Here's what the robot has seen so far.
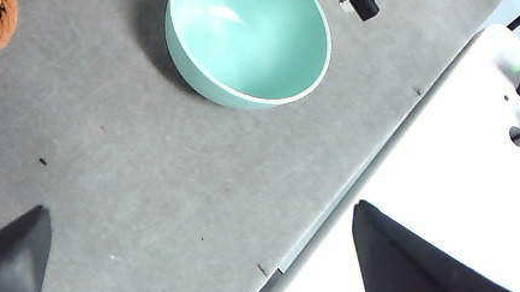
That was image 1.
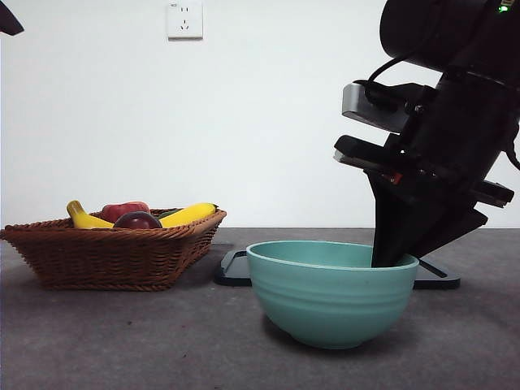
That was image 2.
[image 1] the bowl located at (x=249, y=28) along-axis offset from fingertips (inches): 12.2
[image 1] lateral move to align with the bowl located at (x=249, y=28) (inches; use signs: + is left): -1.4
